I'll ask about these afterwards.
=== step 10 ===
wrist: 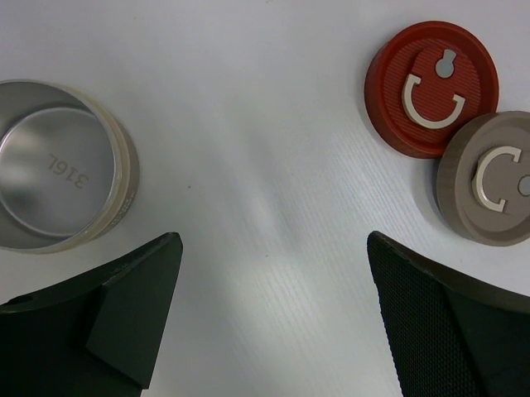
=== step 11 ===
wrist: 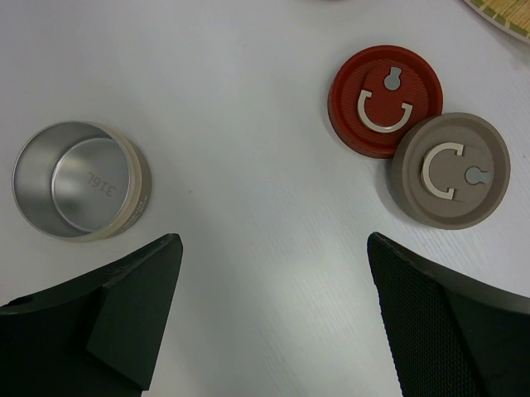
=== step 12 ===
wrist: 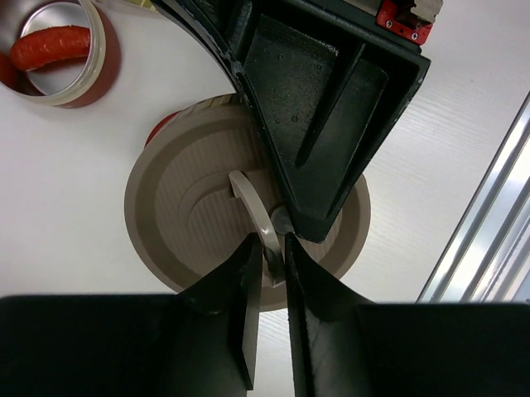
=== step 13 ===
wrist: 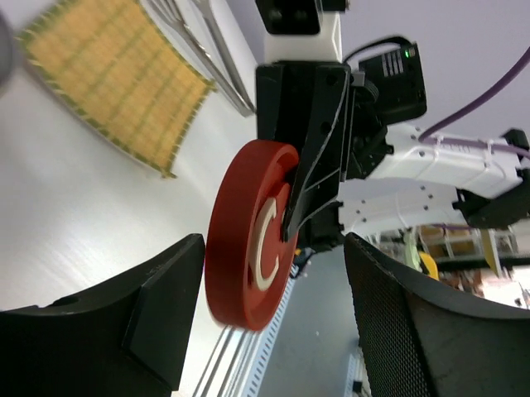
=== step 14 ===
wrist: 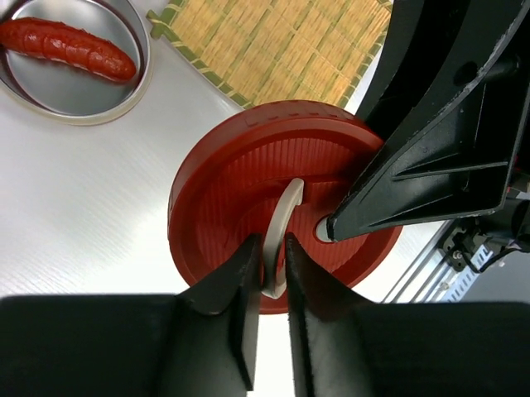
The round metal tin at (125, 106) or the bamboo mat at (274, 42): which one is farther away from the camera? bamboo mat
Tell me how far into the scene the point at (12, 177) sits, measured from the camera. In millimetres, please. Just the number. 270
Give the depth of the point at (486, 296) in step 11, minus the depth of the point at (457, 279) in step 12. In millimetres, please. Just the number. -281
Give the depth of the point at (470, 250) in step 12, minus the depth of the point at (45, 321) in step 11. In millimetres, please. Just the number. 288
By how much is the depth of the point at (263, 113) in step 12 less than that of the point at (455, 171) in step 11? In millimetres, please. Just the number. 202
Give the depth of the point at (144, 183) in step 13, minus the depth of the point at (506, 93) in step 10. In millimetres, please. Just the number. 124
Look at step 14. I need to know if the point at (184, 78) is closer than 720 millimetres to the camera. yes
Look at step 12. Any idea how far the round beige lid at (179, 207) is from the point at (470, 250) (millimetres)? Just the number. 338
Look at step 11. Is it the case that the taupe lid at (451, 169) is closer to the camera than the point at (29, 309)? no
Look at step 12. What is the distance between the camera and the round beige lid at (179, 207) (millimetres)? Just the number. 145
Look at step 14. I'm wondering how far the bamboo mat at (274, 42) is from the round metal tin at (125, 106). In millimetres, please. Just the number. 175
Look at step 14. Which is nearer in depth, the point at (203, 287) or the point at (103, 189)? point at (203, 287)
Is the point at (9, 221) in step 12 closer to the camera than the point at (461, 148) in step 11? no
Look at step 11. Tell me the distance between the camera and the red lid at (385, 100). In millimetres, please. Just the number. 331
